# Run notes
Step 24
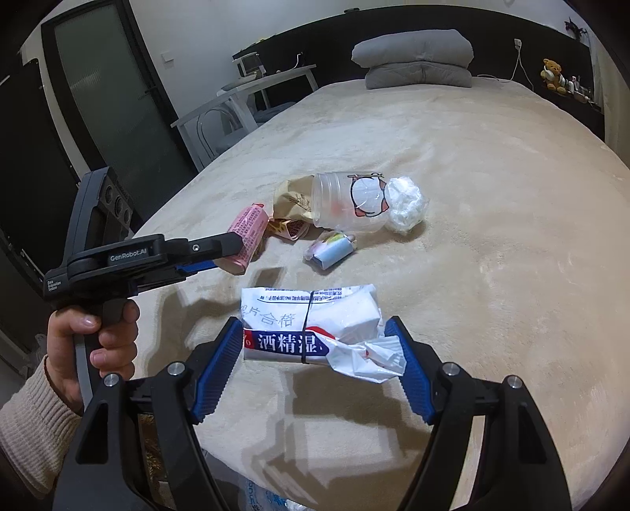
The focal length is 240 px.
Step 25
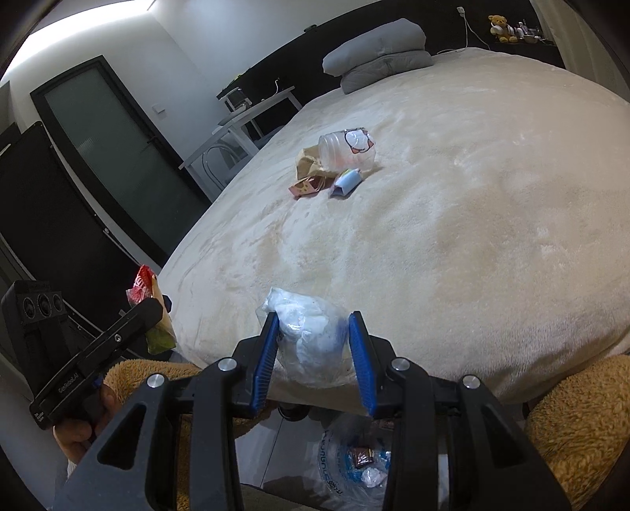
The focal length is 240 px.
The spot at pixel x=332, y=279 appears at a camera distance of 10 inches.
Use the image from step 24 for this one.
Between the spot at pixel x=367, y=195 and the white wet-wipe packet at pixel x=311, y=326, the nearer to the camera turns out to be the white wet-wipe packet at pixel x=311, y=326.
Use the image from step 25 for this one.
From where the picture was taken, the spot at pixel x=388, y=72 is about 42 inches away.
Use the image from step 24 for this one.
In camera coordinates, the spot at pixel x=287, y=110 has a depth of 42 inches.
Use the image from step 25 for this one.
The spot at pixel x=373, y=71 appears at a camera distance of 43 inches.
